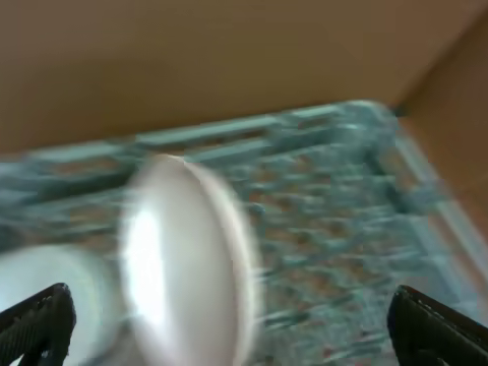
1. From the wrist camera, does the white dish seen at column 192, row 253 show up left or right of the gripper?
left
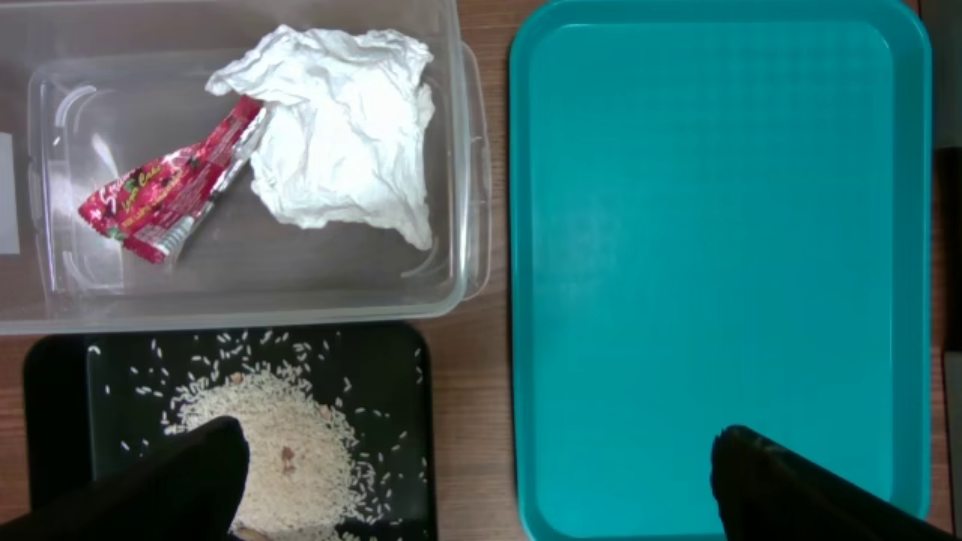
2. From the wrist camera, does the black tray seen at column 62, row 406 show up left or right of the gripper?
left
